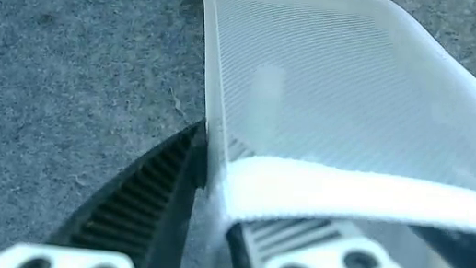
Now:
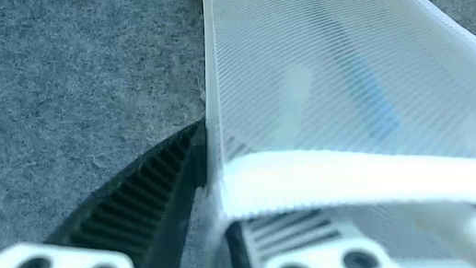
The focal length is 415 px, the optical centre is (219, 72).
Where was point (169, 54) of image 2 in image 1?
[142, 68]
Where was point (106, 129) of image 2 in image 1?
[86, 147]
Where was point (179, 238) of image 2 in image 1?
on the gripper
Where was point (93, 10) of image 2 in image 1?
[63, 32]
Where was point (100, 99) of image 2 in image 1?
[78, 118]
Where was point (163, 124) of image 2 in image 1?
[142, 137]
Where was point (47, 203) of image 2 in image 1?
[34, 226]
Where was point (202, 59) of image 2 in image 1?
[174, 69]
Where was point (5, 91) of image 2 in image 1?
out of view
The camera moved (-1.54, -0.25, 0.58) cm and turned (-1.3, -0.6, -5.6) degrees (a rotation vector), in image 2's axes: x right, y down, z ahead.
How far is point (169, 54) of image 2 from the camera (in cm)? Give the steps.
Same point in image 1: (142, 68)
Lens distortion: small
Corrected for the turn = (142, 68) rotated by (1.3, 0.6, 5.6) degrees = (148, 51)
Disparity in x = 148 - 169 = -21 px
Pixels from centre = 148 - 219 = -71 px
Depth = (focal length × move right - pixels from centre × move ahead) / disparity = (415 × (-1.54) - (-71) × 0.58) / (-21) = (-639.1 - (-41.18)) / (-21) = -597.92 / (-21) = 28.5 cm
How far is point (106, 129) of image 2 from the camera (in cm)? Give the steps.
Same point in image 1: (86, 147)
Lens distortion: small
Corrected for the turn = (86, 147) rotated by (1.3, 0.6, 5.6) degrees = (85, 124)
Disparity in x = 85 - 106 = -21 px
Pixels from centre = 85 - 219 = -134 px
Depth = (focal length × move right - pixels from centre × move ahead) / disparity = (415 × (-1.54) - (-134) × 0.58) / (-21) = (-639.1 - (-77.72)) / (-21) = -561.38 / (-21) = 26.7 cm
